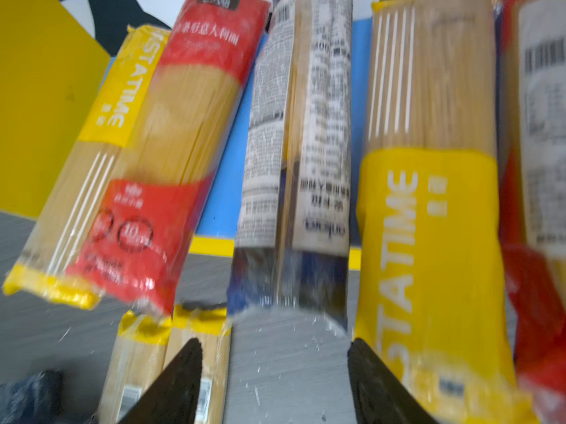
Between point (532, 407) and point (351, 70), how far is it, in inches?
8.9 inches.
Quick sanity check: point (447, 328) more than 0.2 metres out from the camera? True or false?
False.
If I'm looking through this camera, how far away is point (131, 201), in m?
0.160 metres.
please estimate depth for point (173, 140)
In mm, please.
180 millimetres.
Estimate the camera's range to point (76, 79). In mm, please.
254 millimetres.
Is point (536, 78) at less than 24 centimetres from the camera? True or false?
True.
